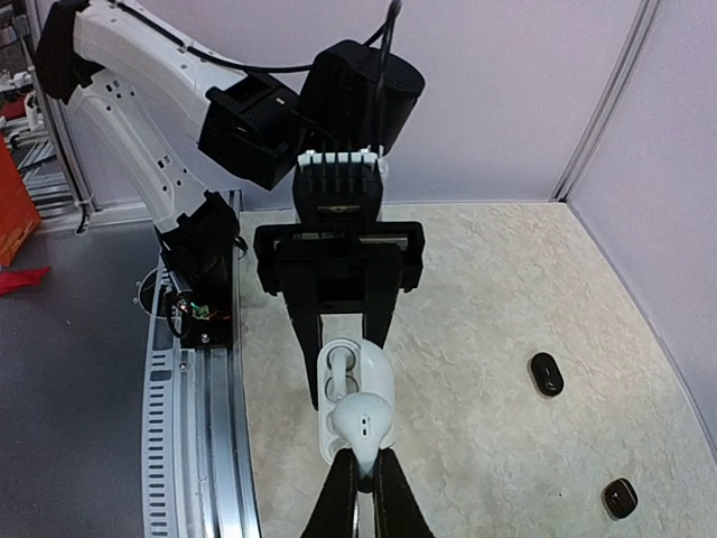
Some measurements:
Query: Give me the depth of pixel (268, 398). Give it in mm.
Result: 427 mm
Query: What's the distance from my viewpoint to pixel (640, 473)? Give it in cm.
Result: 39.2 cm
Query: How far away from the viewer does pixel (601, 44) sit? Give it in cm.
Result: 54.0 cm
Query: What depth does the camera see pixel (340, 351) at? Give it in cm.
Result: 18.5 cm
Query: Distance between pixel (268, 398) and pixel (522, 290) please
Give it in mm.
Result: 428 mm
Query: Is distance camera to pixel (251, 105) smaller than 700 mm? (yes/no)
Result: Yes
